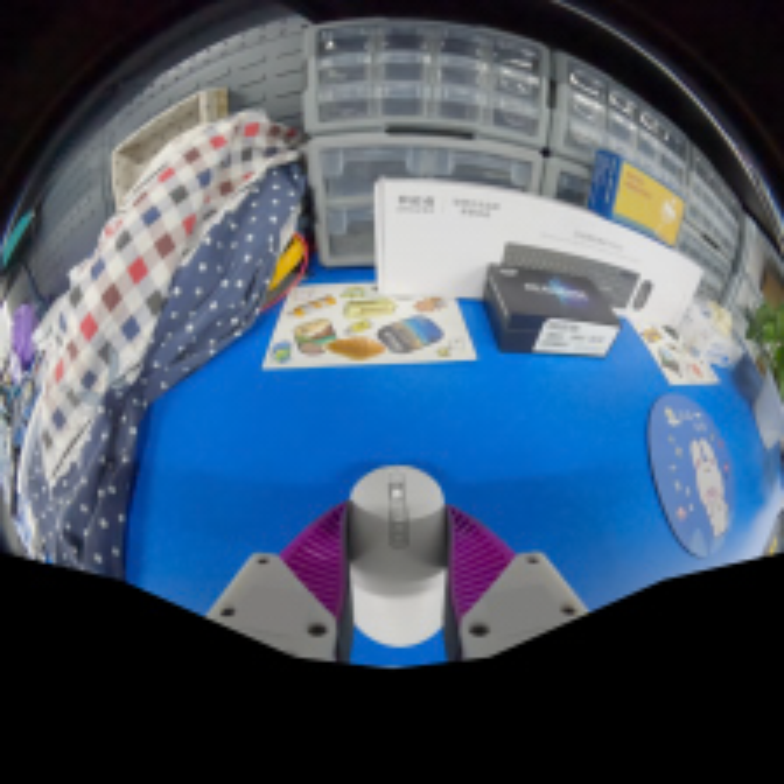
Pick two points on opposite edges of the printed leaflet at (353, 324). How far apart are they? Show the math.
True size ≈ 21.0 cm
Edges: (276, 328), (465, 319)
Apparent size = √((465 - 276)² + (328 - 319)²) = 189 px
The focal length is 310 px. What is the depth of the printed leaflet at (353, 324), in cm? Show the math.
Distance from the camera = focal length · true size / apparent size = 310 · 21.0 / 189 = 34.4 cm
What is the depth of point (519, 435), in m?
0.23
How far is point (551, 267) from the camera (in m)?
0.31
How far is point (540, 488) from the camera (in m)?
0.20
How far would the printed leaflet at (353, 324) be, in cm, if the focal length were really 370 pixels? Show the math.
Distance from the camera = focal length · true size / apparent size = 370 · 21.0 / 189 = 41.1 cm
